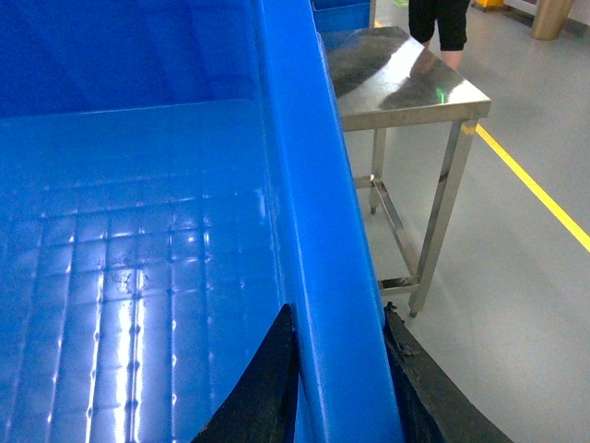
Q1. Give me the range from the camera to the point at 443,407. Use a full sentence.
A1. In this image, the depth of the point at 443,407 is roughly 63 millimeters.

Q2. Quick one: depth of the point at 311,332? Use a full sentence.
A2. Along the camera's viewing axis, the point at 311,332 is 74 millimeters out.

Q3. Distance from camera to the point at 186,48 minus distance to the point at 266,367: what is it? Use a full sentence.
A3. The point at 186,48 is farther from the camera than the point at 266,367 by 197 millimeters.

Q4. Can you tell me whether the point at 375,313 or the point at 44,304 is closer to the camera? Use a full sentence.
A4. In the comparison between the point at 375,313 and the point at 44,304, the closer to the camera is the point at 375,313.

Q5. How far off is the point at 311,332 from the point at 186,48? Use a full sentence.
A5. The 3D distance between the point at 186,48 and the point at 311,332 comes to 259 millimeters.

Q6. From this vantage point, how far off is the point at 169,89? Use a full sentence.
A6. In camera coordinates, the point at 169,89 has a depth of 282 millimeters.

